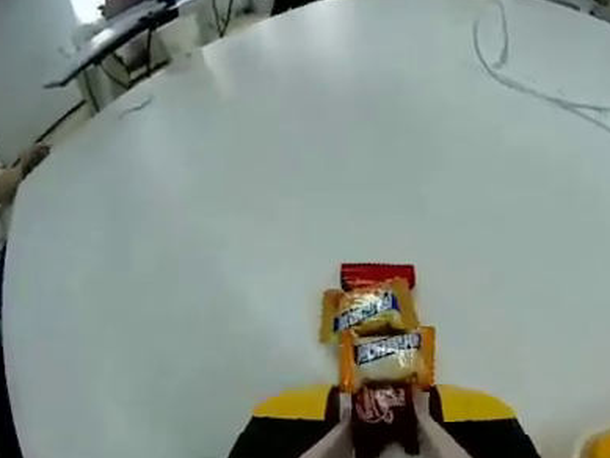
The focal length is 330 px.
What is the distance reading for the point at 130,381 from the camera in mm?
164

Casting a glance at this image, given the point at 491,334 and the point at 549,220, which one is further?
the point at 549,220

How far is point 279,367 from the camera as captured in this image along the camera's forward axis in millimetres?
152

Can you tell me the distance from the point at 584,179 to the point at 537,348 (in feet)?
0.460

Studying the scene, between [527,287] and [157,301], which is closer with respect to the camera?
[527,287]

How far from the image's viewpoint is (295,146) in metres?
0.258

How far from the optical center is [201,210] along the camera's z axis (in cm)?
23.7

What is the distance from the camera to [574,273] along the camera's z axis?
137 millimetres

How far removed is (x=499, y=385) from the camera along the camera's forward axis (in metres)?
0.118

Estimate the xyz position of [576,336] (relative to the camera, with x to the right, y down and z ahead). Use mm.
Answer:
(131, 55, 117)

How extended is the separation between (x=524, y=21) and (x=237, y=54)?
1.610 ft

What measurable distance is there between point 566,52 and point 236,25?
12.876 ft

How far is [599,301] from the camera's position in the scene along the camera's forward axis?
122mm

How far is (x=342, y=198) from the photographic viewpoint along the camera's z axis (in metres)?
0.211

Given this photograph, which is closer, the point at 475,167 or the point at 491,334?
the point at 491,334

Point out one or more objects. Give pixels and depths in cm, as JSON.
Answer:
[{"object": "white table", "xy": [270, 206], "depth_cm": 22.2}, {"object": "dark brown snack packet", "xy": [384, 416], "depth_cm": 10.6}]

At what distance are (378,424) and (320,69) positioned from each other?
1.149ft

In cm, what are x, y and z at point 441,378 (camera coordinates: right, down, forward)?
(5.8, 6.8, 12.8)
